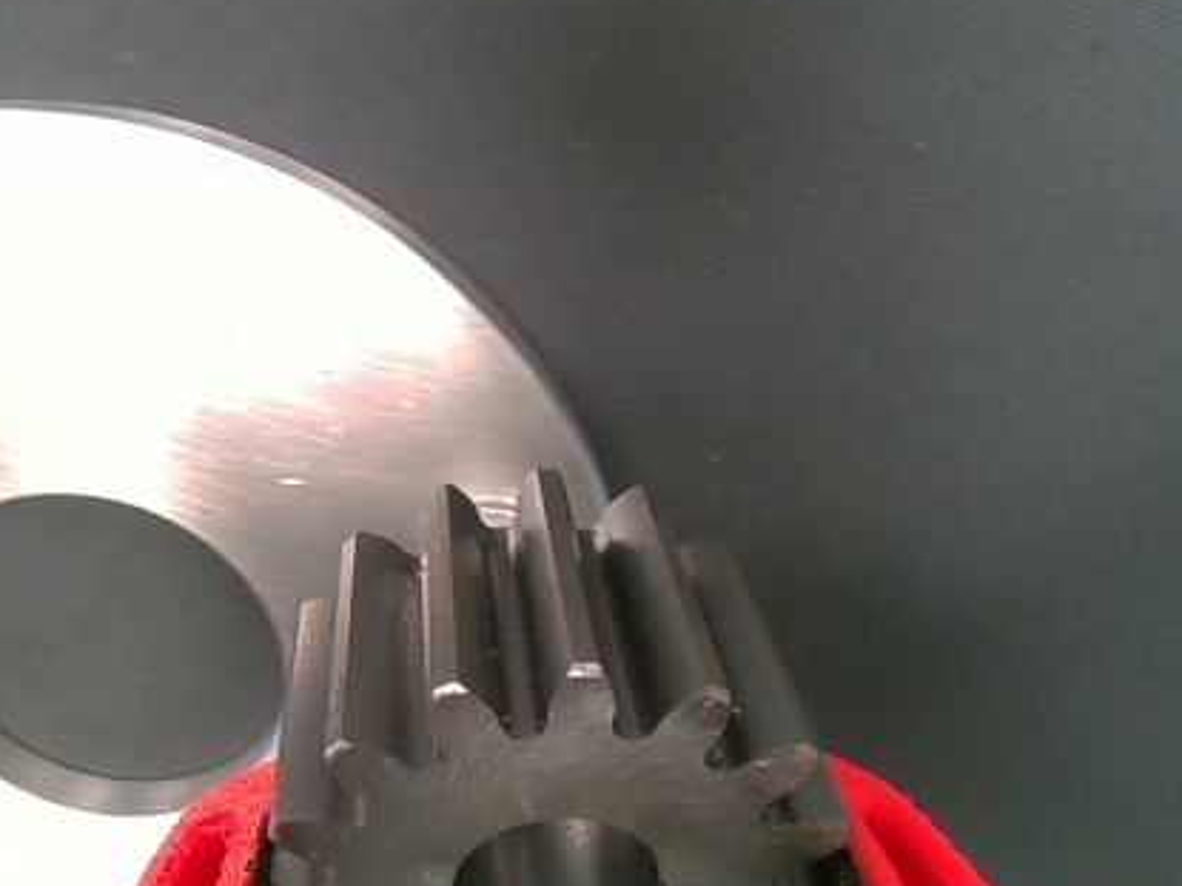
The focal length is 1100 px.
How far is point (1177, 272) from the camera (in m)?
0.120
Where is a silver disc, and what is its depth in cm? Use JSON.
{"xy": [92, 306], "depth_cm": 12.0}
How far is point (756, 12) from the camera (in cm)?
11.0
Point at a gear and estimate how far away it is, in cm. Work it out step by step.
Pixel: (559, 807)
Endpoints: (280, 762), (818, 762)
Apparent span = 818 - 280 = 538 px
Physical span ~ 3.8 cm
Distance = focal length * physical span / apparent span = 1100 * 3.8 / 538 = 7.8 cm
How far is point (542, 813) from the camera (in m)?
0.077
